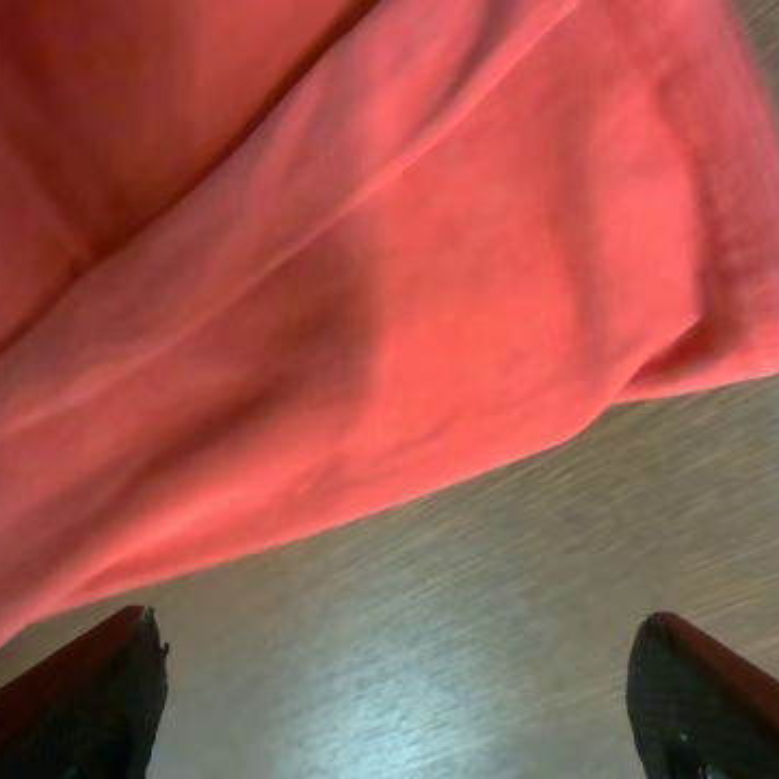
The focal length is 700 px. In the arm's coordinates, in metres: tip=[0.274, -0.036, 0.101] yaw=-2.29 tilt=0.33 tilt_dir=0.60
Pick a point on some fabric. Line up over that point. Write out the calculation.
Fabric: at (189, 269)
Where the gripper would land: (521, 392)
Offset right in the image ≈ -0.102 m
Offset up in the image ≈ 0.026 m
Image right, in the arm's axes = (cos(yaw), sin(yaw)) = (cos(-2.29), sin(-2.29)) = (-0.659, -0.752)
Image up, in the arm's axes = (-sin(yaw), cos(yaw)) = (0.752, -0.659)
Move = offset right · image right + offset up · image up = -0.102 · (-0.659, -0.752) + 0.026 · (0.752, -0.659) = (0.087, 0.060) m
Target = tip + move = (0.274, -0.036) + (0.087, 0.060) = (0.361, 0.024) m
Length of the move = √(0.087² + 0.060²) = 0.106 m
Lined up before the move (within 0.02 m)? 0.106 ≥ 0.02, so no
